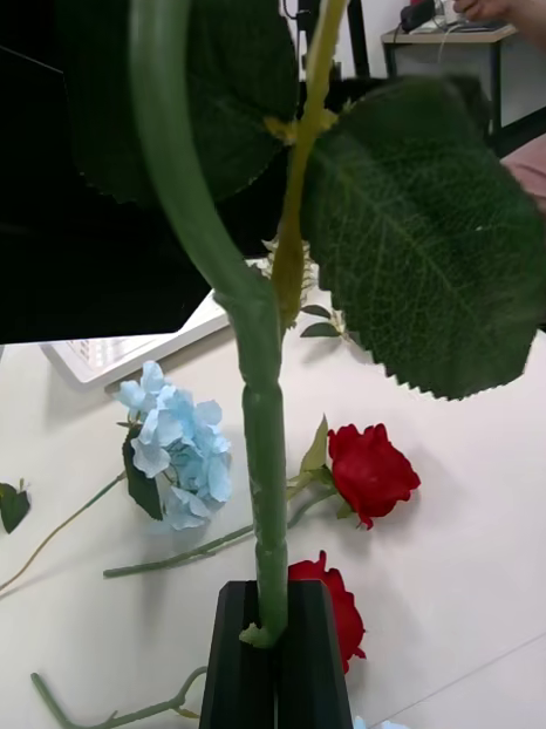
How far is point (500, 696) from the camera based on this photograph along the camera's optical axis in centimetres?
29.1

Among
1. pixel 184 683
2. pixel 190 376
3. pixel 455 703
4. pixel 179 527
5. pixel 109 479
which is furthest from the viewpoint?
pixel 190 376

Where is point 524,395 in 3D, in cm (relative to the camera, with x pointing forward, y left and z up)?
(44.8, -24.4, -3.0)

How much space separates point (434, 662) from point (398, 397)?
0.817 ft

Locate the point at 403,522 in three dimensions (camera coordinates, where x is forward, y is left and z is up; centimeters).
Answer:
(39.4, -11.2, -13.5)

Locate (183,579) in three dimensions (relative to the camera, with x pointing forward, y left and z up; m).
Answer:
(0.420, 0.082, -0.198)

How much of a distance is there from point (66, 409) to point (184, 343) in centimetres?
20.6

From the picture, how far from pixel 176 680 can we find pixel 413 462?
0.271 meters

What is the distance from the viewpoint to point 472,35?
178.4 cm

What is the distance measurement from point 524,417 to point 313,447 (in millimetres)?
198

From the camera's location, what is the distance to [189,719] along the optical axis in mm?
336

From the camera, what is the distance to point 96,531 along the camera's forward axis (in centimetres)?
49.4

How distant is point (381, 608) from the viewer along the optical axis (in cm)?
35.0

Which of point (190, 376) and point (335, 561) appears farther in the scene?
point (190, 376)

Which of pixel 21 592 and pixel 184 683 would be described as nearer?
pixel 184 683

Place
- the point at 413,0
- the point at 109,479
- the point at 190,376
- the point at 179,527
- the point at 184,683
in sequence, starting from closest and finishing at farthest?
the point at 184,683 → the point at 179,527 → the point at 109,479 → the point at 190,376 → the point at 413,0

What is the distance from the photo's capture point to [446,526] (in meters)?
0.380

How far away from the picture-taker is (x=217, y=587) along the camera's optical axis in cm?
40.4

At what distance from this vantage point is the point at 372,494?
1.244 feet

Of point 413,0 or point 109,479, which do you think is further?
point 413,0

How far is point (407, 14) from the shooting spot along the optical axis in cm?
201.2

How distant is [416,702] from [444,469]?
18.3cm

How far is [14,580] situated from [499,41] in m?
2.292
